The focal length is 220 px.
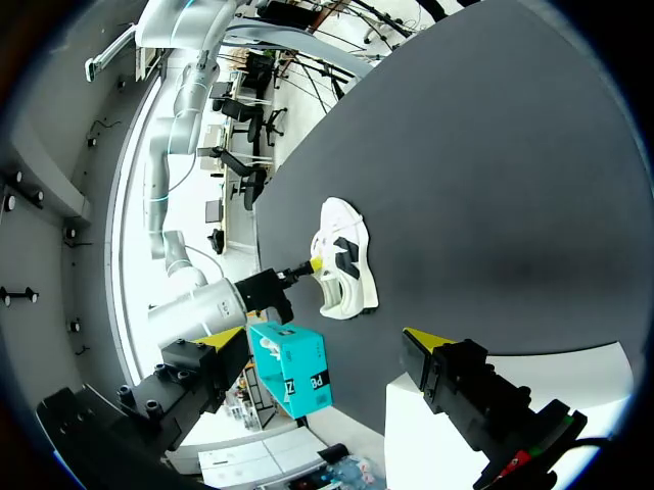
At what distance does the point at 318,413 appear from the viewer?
2327mm

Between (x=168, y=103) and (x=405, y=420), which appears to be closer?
(x=405, y=420)

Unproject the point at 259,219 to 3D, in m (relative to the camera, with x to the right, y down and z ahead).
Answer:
(-0.378, -0.175, 1.197)

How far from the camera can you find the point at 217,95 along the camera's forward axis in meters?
3.11

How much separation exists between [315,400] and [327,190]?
26.93 inches

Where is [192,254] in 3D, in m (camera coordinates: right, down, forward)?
(-2.051, 0.067, 2.907)

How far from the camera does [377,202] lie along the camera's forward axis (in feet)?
1.50

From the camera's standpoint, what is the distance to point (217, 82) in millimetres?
3138

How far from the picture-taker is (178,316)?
0.28m

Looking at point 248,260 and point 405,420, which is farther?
point 248,260

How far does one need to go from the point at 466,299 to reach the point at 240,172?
2.67 meters

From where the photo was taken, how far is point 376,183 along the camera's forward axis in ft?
1.49

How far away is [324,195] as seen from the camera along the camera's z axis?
62.6cm

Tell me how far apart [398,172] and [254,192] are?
2378mm

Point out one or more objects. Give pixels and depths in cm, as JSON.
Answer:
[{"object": "shoe", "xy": [342, 256], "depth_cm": 44.8}]

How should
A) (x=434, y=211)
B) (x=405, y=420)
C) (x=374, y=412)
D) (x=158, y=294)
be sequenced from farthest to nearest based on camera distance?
(x=158, y=294) → (x=374, y=412) → (x=434, y=211) → (x=405, y=420)

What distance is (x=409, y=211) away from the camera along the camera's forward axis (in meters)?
0.39

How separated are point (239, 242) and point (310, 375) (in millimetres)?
3095
